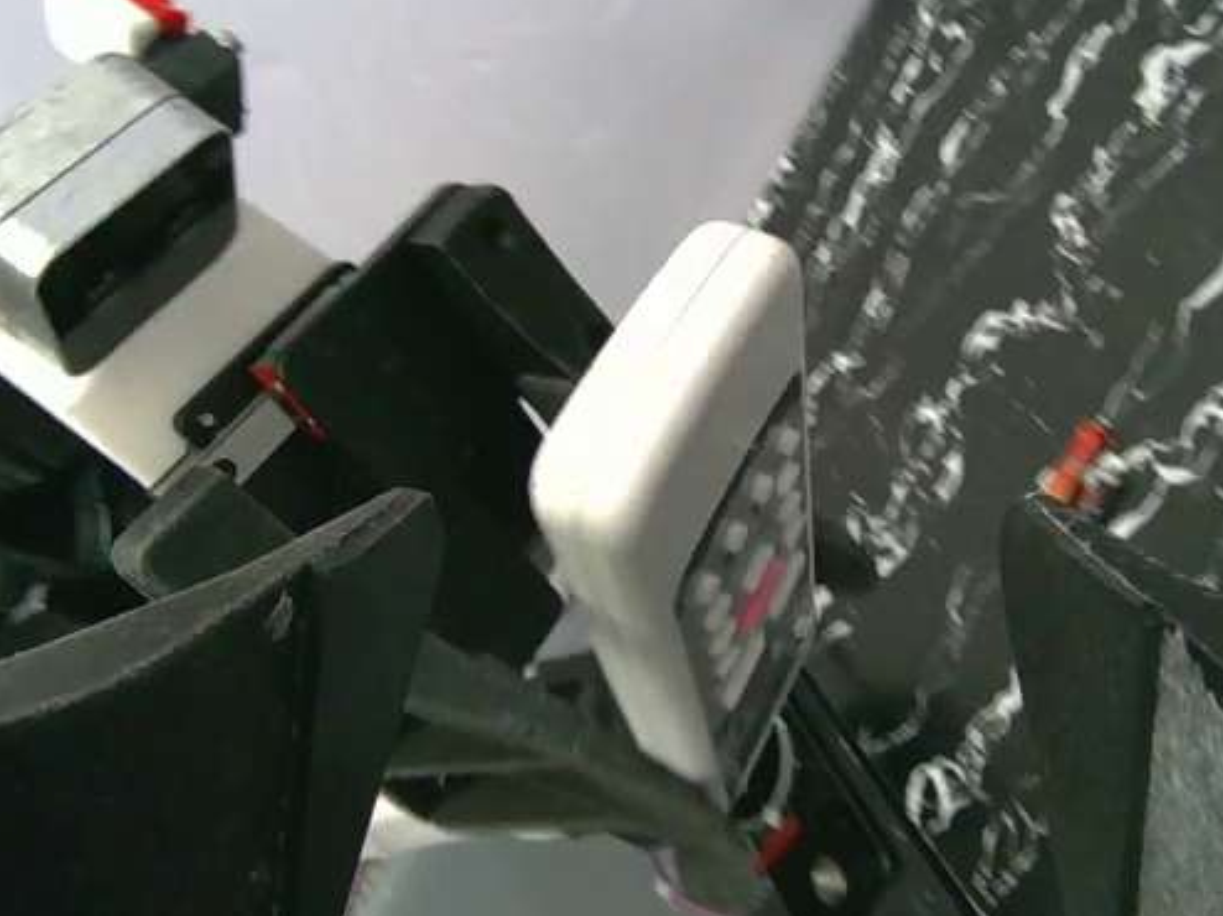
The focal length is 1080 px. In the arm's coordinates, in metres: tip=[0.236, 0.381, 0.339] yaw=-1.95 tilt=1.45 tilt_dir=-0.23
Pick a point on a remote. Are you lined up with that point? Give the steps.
Remote: at (669, 486)
Spot straight below the gripper: (712, 514)
Gap right in the image: about -0.001 m
Gap up in the image: about 0.003 m
Image right, in the arm's axes = (cos(yaw), sin(yaw)) = (cos(-1.95), sin(-1.95)) = (-0.370, -0.929)
Image up, in the arm's axes = (-sin(yaw), cos(yaw)) = (0.929, -0.370)
Move = gap right * image right + gap up * image up = -0.001 * (-0.370, -0.929) + 0.003 * (0.929, -0.370) = (0.003, 0.000) m
New position = tip + move = (0.236, 0.381) + (0.003, 0.000) = (0.239, 0.381) m
Length of the move = sqrt(0.003^2 + 0.000^2) = 0.003 m
Lined up (within 0.02 m)? 0.003 < 0.02, so yes
